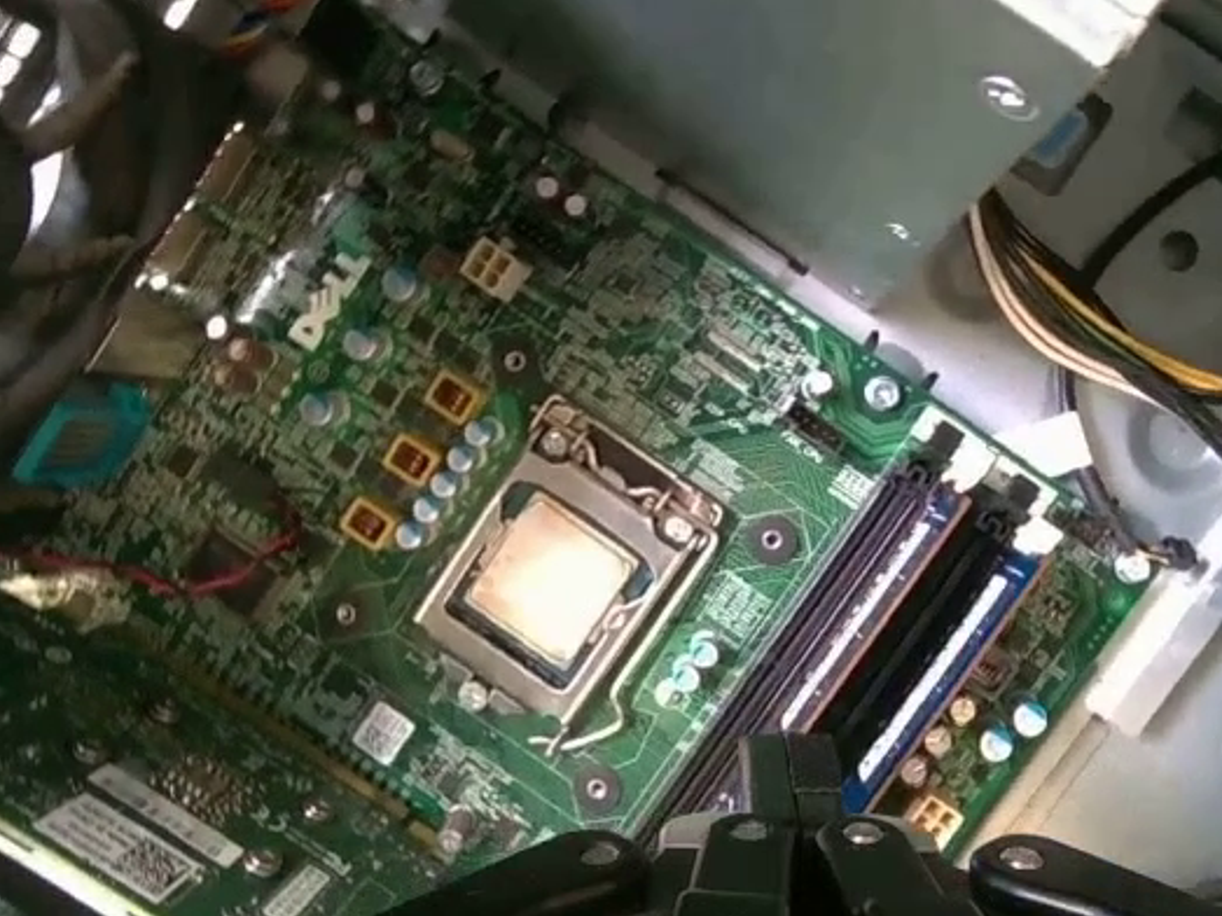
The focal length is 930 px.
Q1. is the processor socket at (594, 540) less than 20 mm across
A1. No.

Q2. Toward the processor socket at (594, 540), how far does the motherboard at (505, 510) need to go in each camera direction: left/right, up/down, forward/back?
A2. Right: 21 mm, then down: 7 mm, then back: 1 mm.

